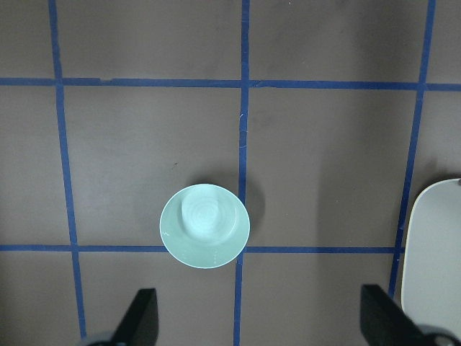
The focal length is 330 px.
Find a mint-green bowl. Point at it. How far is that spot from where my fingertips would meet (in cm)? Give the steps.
Where the fingertips would meet: at (257, 296), depth ≈ 16.0 cm
Mint-green bowl: at (204, 225), depth ≈ 48.4 cm
Forward = object depth − fingertip depth = 48.4 − 16.0 = 32.4 cm
Right of the fingertips ≈ -5.5 cm
Down from the fingertips ≈ 1.9 cm
Distance = √(forward² + right² + down²) = √(32.4² + (-5.5)² + 1.9²) = 32.9 cm
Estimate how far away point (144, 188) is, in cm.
47.1
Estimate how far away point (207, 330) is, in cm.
52.8
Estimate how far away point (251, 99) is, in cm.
44.5
